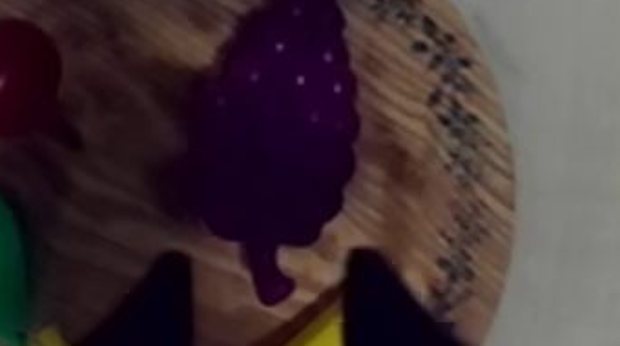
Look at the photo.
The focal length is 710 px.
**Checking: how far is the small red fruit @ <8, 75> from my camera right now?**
Close to 25.5cm.

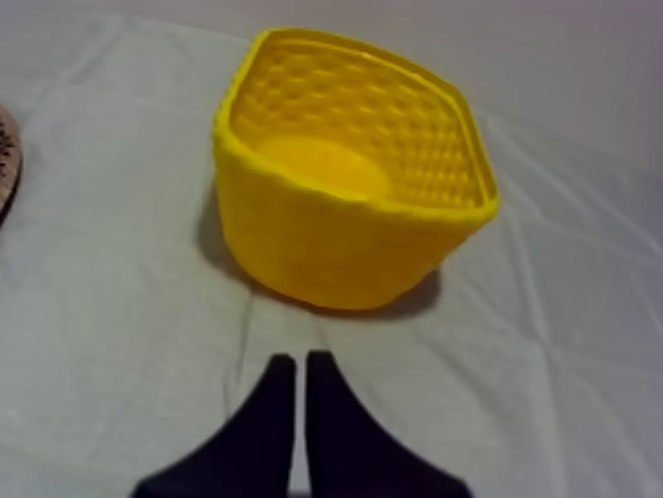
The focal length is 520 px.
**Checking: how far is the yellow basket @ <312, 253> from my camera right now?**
Close to 29.8cm.

